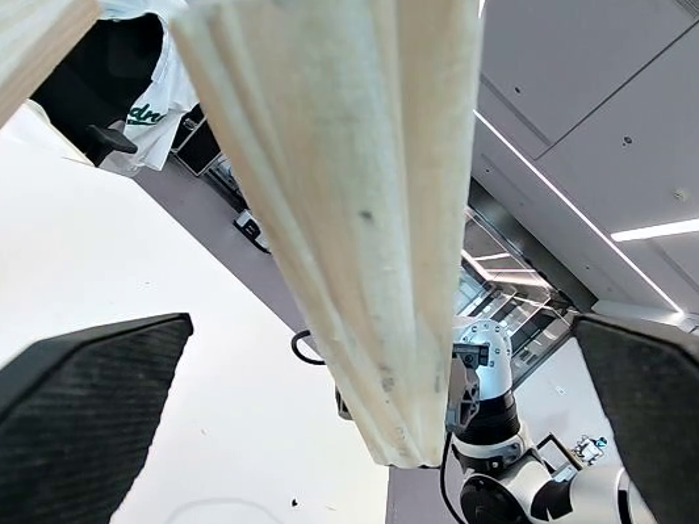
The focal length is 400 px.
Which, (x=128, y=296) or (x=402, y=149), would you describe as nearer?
(x=402, y=149)

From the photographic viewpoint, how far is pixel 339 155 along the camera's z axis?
7.6 centimetres

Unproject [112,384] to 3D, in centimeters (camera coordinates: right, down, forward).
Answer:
(-3.9, 2.0, 6.7)

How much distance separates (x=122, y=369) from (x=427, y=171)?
0.065 metres

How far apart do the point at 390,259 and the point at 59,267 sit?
454mm

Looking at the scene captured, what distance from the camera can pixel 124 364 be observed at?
7.1 cm

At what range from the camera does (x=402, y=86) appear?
0.227 ft

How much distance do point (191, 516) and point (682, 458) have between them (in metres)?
0.332

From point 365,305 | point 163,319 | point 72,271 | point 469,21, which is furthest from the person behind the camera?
point 72,271

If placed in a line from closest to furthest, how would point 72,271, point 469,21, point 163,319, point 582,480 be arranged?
point 469,21, point 163,319, point 582,480, point 72,271

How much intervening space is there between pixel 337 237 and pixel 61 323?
0.375m

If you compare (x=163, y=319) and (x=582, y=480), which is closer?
(x=163, y=319)

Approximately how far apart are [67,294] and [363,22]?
43.6 centimetres

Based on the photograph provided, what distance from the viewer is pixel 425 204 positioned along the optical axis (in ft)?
0.266

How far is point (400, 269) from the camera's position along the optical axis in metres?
0.091

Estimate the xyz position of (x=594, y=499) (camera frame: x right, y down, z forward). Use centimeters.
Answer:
(19.3, 18.7, 28.7)

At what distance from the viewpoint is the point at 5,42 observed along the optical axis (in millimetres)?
166

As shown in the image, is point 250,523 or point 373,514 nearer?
point 250,523

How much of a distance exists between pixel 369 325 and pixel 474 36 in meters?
0.079

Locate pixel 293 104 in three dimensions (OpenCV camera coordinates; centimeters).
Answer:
(-0.9, -2.7, 7.2)

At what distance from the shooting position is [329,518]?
0.397 meters

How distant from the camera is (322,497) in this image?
41.8 centimetres

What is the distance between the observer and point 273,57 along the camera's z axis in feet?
0.224
